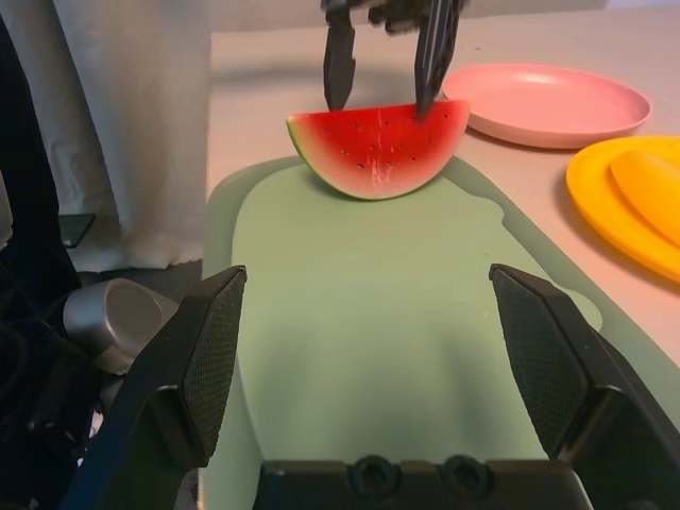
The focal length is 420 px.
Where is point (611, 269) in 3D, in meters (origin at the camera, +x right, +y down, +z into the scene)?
(0.153, 0.008, 0.228)

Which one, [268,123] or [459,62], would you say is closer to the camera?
[268,123]

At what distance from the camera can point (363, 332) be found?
194 millimetres

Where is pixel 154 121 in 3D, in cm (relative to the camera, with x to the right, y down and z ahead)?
(-42.2, -31.2, 97.7)

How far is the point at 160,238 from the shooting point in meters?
1.170

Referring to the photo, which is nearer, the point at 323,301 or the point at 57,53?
the point at 323,301

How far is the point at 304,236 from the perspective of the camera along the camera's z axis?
0.815 feet

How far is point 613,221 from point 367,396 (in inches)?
7.25

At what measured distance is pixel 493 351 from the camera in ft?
0.612

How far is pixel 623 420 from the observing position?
74mm

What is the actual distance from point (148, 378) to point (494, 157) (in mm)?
308

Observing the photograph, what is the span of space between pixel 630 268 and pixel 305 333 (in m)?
0.182

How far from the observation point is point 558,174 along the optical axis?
304 millimetres

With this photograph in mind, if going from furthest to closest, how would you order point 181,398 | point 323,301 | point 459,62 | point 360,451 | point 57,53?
point 57,53 > point 459,62 > point 323,301 > point 360,451 > point 181,398

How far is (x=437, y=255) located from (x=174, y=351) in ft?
0.582

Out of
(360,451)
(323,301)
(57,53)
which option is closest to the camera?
(360,451)

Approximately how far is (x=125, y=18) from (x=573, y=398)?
3.377ft

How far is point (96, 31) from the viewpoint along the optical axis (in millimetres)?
848

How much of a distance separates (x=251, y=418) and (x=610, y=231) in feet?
0.715

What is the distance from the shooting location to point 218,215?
0.870ft

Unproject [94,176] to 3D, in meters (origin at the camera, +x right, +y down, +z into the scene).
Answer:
(-0.603, -0.195, 1.041)

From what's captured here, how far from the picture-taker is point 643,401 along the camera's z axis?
0.237 feet
